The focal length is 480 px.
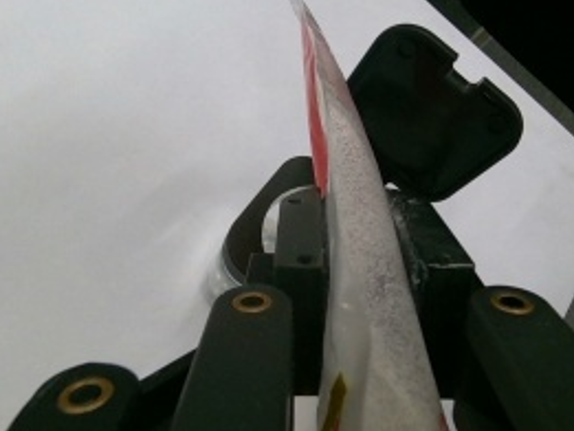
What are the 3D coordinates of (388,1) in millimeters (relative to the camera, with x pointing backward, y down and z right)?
(-417, -188, 89)

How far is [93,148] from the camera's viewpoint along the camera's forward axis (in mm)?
295

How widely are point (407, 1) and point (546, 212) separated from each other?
22.0cm

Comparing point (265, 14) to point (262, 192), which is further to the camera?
point (265, 14)

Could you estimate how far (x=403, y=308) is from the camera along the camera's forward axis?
0.082 m

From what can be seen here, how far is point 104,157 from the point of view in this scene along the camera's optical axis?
0.294 metres

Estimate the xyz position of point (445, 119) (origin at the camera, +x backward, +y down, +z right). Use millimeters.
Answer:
(-200, -40, 67)

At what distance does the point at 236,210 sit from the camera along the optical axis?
0.308 metres

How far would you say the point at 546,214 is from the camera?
384 mm

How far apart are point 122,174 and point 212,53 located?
0.373 ft

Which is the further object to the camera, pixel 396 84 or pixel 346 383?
pixel 396 84

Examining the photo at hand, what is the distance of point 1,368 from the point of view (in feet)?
0.788

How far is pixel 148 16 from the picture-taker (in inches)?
13.34

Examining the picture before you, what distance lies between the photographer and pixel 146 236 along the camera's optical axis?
0.285 metres

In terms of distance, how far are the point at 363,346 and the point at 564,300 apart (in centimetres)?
35.0

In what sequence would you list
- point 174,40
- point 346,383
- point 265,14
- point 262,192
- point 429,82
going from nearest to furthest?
point 346,383
point 429,82
point 262,192
point 174,40
point 265,14

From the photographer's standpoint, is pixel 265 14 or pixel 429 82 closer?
pixel 429 82

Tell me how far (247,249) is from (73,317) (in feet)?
0.372

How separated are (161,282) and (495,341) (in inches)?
9.29

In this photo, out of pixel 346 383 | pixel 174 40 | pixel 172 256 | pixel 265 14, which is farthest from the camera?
pixel 265 14

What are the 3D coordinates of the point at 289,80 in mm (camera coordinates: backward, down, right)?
(-356, -100, 2)

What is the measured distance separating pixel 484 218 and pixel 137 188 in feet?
0.835

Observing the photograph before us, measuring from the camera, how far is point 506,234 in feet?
1.197
